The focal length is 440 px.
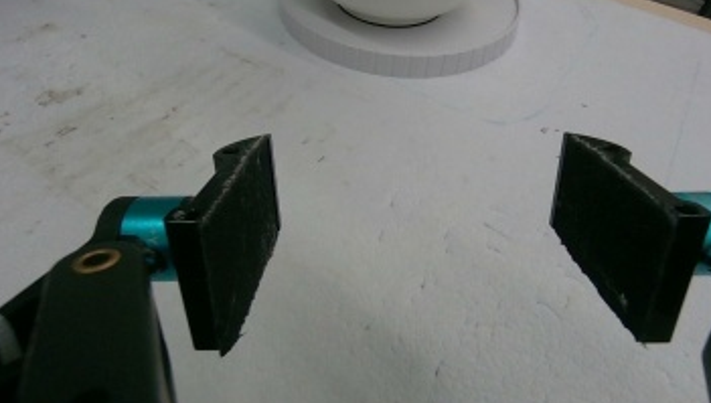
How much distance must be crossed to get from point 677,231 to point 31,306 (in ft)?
0.346

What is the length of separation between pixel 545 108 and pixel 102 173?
231 mm

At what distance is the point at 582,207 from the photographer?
9.8 cm

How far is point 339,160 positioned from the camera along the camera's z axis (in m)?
0.215

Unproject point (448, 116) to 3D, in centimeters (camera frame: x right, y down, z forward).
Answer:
(5.1, -4.7, 23.8)

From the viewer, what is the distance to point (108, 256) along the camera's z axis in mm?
74

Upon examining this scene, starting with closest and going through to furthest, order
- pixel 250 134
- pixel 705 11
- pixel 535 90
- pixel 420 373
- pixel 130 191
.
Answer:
pixel 420 373 → pixel 130 191 → pixel 250 134 → pixel 535 90 → pixel 705 11

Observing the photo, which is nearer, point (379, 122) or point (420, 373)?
point (420, 373)

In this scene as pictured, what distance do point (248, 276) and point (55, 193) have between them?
15.1 cm

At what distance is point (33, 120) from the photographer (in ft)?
0.746

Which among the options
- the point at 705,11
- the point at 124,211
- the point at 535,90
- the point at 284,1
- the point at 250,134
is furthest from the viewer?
the point at 705,11

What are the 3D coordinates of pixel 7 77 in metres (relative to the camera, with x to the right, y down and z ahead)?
(-0.190, -0.068, 0.248)

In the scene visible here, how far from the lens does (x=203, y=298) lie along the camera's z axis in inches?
3.08

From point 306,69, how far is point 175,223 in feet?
0.667

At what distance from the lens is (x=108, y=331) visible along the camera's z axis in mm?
58

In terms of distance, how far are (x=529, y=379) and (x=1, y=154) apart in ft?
0.813

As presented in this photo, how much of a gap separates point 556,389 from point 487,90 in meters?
0.167

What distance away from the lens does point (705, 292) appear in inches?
6.77

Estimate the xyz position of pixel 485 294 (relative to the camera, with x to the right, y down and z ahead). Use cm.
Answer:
(5.1, 3.6, 17.1)

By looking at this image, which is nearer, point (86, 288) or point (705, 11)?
point (86, 288)

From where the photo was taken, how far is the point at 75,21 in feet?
0.941

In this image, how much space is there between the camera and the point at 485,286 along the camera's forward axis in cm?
17.3

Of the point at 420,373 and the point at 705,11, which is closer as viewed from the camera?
the point at 420,373
